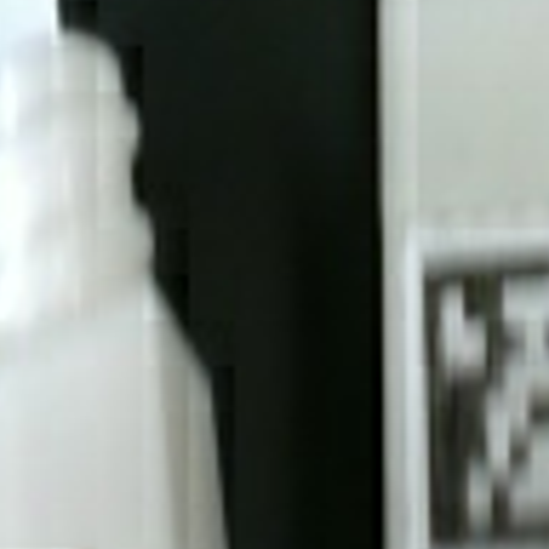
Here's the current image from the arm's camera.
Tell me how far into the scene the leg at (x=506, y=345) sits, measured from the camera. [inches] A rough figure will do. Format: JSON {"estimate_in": 4}
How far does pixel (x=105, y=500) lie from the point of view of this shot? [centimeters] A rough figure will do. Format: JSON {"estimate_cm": 11}
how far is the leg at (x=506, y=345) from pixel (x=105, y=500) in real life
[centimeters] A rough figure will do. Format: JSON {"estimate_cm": 5}
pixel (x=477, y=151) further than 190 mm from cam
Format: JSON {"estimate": false}
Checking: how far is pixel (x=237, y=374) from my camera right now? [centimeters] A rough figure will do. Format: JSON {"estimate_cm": 15}
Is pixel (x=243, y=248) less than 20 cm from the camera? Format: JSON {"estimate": true}
